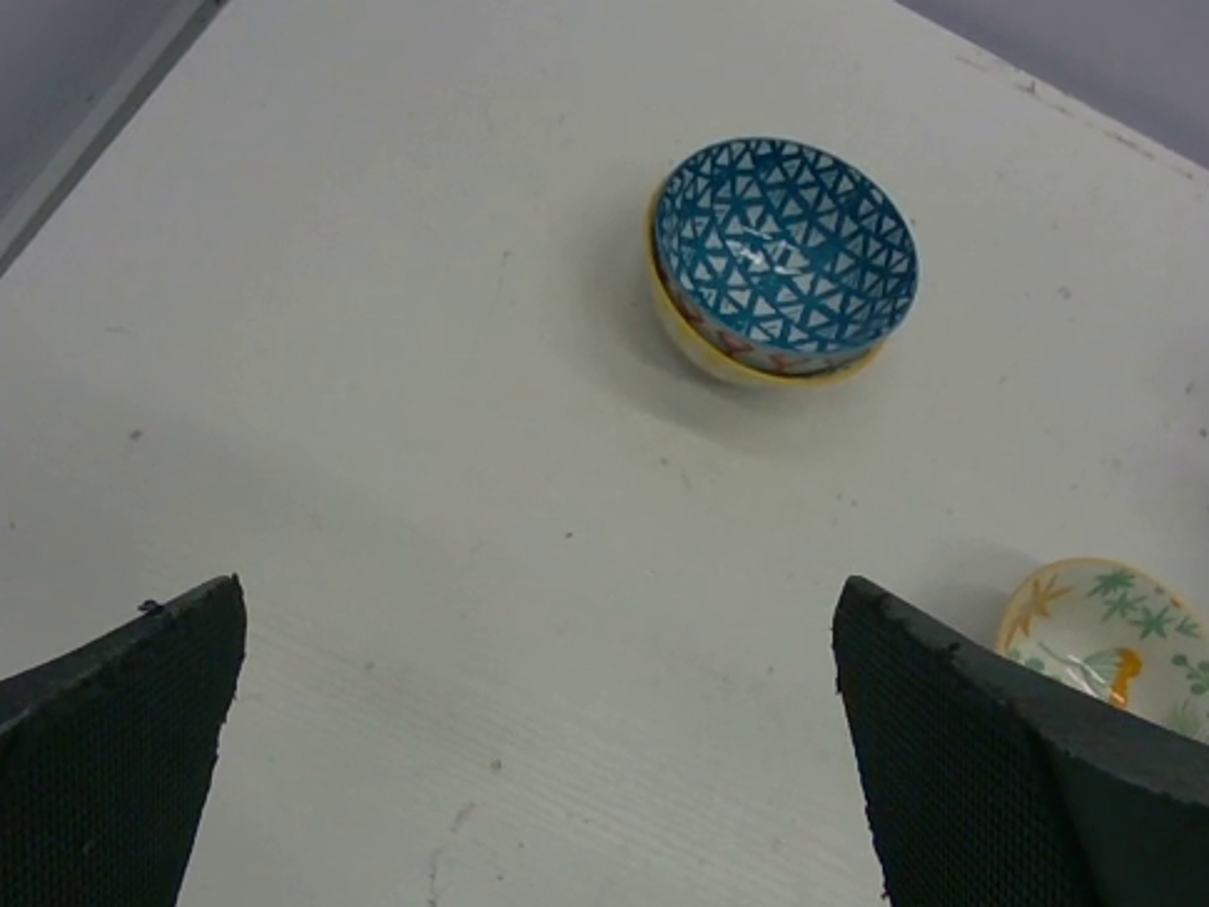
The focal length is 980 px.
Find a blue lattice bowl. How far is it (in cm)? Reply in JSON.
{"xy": [783, 252], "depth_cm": 46.8}
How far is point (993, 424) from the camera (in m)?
0.500
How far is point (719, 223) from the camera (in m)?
0.460
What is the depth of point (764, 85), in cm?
54.8
